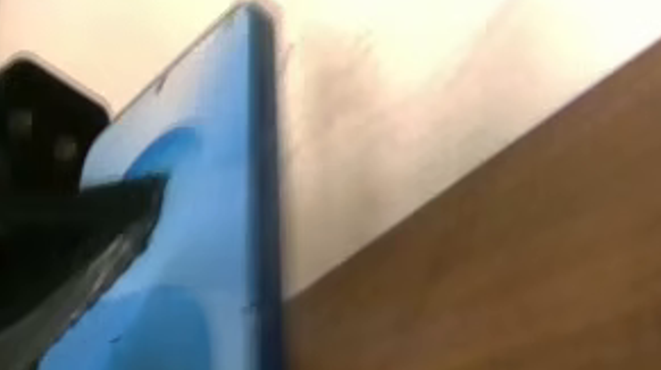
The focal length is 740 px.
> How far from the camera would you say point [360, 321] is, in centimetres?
67.4 centimetres
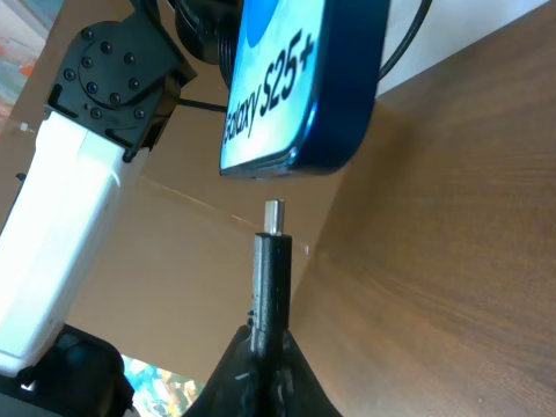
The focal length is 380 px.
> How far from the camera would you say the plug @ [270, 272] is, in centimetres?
8.3 centimetres
